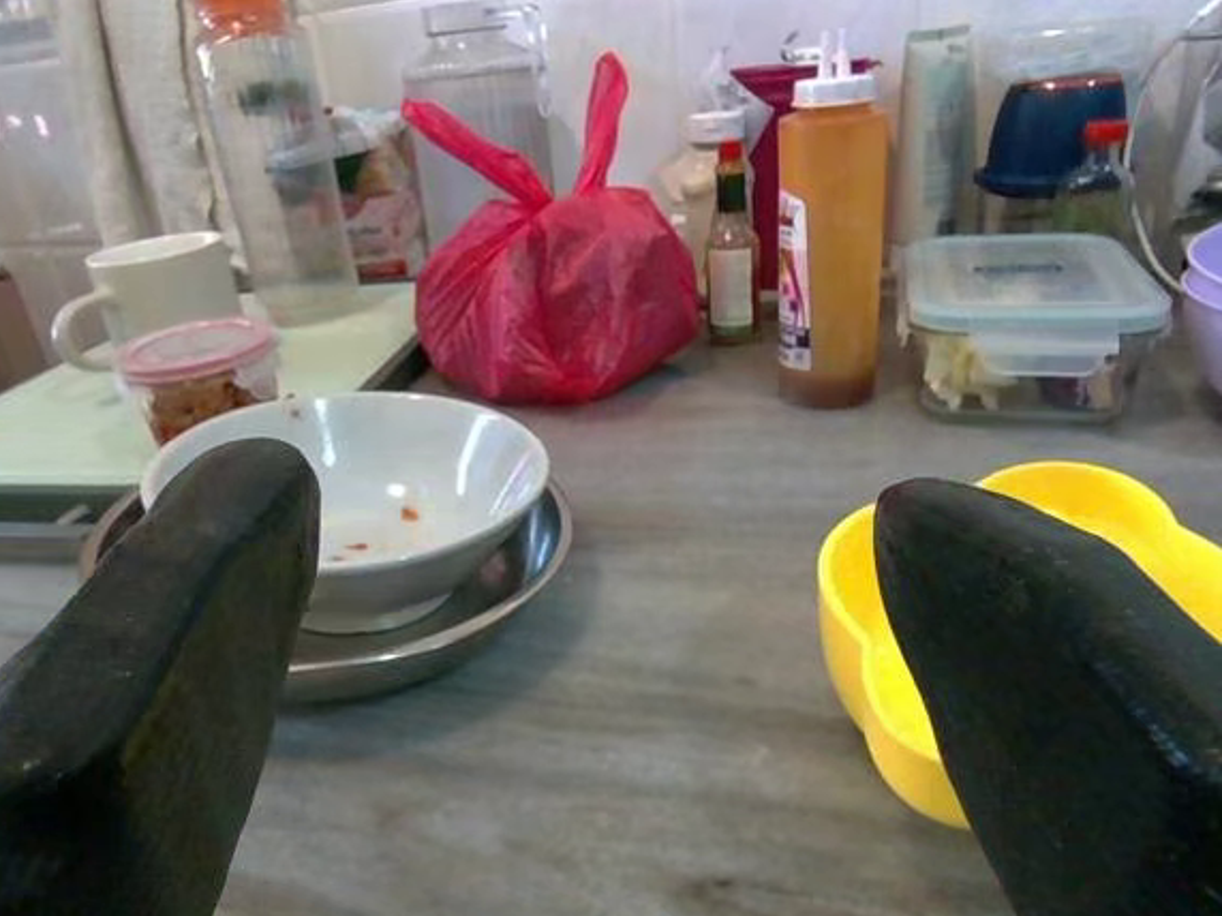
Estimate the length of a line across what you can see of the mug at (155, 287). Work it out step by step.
True span ≈ 11.9 cm
Endpoints: (52, 332), (229, 256)
Span in pixels = √((229 - 52)² + (332 - 256)²) = 193 px
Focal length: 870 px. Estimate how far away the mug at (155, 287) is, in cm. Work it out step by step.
Distance from the camera = focal length · true span / span in pixels = 870 · 11.9 / 193 = 53.6 cm
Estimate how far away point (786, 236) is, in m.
0.450
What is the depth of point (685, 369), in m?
0.552
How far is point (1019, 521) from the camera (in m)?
0.081
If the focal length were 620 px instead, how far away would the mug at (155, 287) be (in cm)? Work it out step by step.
Distance from the camera = focal length · true span / span in pixels = 620 · 11.9 / 193 = 38.2 cm
